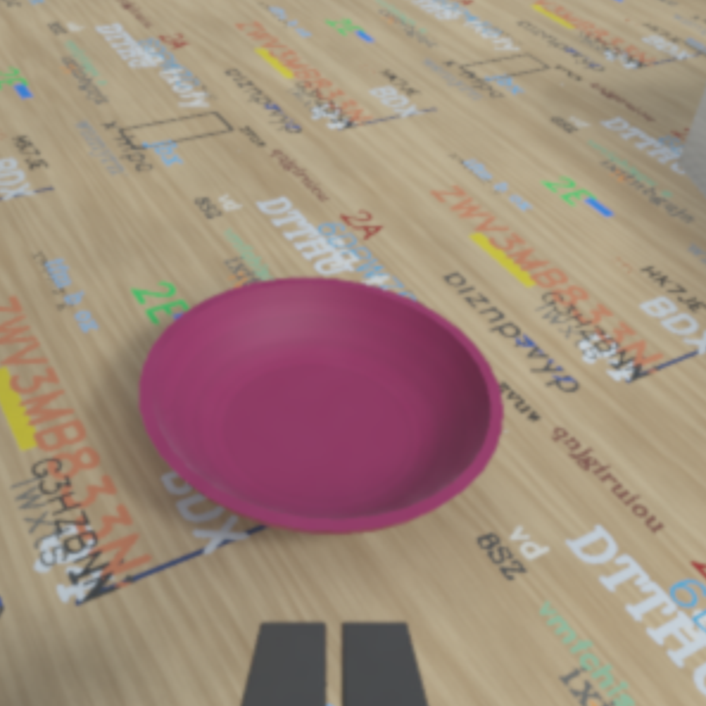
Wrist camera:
**Robot, how far forward along the tool axis is the bowl at pixel x=322, y=405 from your fingertips?
A) 7.3 centimetres B) 4.7 centimetres C) 3.0 centimetres D) 11.2 centimetres**
D) 11.2 centimetres

**lateral/vertical alignment correction for the bowl at pixel x=322, y=405**
Left: 0.3 centimetres and up: 0.6 centimetres

**Estimate how much forward motion is left before the fingertips come level with the spot at pixel x=604, y=650.
A) 2.9 centimetres B) 6.2 centimetres**
B) 6.2 centimetres

**Is the spot at pixel x=604, y=650 on the gripper's line, within 4 centimetres?
A) Yes B) No**
B) No

